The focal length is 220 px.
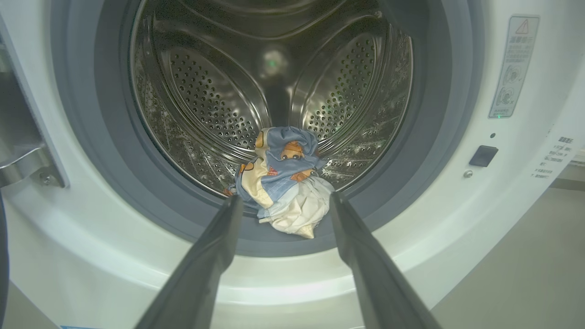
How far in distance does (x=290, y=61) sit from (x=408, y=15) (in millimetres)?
324

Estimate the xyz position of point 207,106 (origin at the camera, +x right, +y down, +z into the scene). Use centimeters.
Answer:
(-20.3, -16.4, 53.7)

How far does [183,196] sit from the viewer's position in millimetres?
257

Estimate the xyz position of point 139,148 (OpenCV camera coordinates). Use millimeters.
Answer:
(-154, -26, 224)

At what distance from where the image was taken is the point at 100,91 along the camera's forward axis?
165 mm

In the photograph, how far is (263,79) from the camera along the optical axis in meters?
0.50

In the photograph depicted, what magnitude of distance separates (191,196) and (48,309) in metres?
0.28

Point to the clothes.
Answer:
(283, 182)

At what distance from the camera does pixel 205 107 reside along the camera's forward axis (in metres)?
0.54

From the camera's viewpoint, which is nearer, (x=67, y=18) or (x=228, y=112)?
(x=67, y=18)

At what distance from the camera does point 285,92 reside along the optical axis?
20.37 inches

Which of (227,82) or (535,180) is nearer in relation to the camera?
(535,180)

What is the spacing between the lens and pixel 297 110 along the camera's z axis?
0.55 metres

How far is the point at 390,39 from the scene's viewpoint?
46.0 cm

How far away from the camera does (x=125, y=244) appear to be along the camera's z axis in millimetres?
235

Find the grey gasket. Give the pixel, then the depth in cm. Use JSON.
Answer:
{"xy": [91, 137], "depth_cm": 17.5}

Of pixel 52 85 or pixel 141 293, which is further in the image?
pixel 141 293

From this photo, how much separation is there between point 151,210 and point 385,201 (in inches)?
9.63

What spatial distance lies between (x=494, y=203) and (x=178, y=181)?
1.172ft
